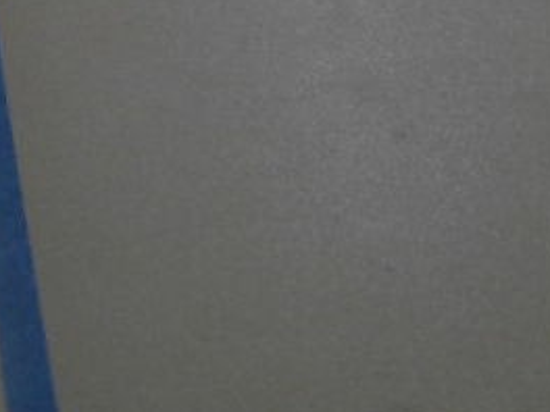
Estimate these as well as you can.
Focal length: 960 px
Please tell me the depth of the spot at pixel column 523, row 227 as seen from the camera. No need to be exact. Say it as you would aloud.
Twenty-one centimetres
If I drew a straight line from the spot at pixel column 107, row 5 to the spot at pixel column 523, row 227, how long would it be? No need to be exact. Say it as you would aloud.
Eleven centimetres
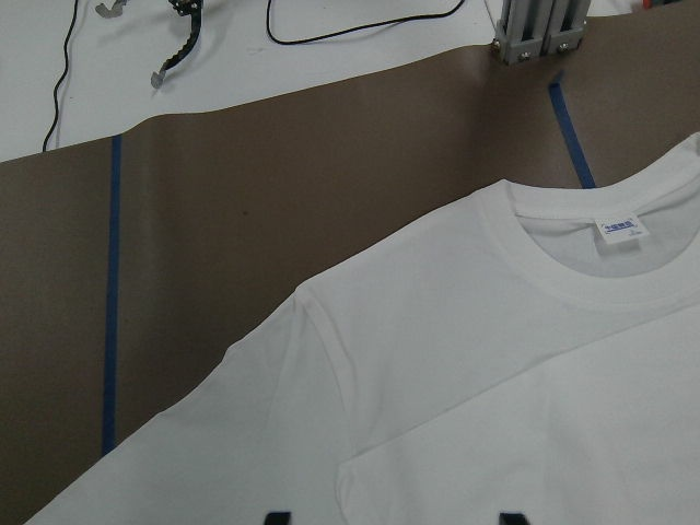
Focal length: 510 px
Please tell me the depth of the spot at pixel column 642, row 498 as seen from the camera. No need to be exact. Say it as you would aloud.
Thirty-one centimetres
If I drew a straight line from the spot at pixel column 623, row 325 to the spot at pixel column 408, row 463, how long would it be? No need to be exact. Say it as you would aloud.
Eighteen centimetres
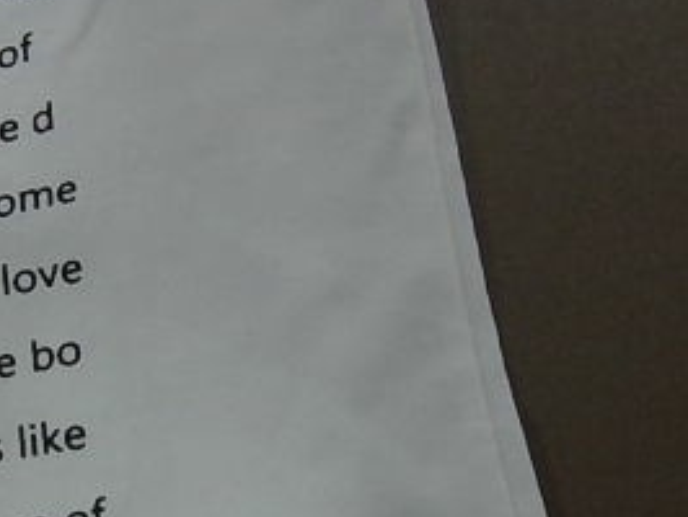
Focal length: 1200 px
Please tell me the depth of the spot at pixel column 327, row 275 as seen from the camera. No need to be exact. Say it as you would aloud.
Thirty centimetres
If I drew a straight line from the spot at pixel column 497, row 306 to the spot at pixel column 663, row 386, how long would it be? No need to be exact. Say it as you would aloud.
Four centimetres
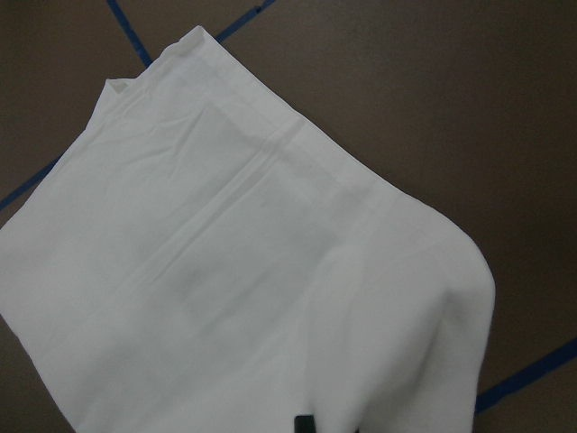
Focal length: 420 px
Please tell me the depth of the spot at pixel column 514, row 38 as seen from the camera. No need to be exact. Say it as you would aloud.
Thirty-four centimetres
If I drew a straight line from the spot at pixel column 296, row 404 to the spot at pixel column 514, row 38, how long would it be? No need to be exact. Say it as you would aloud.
Thirty-four centimetres
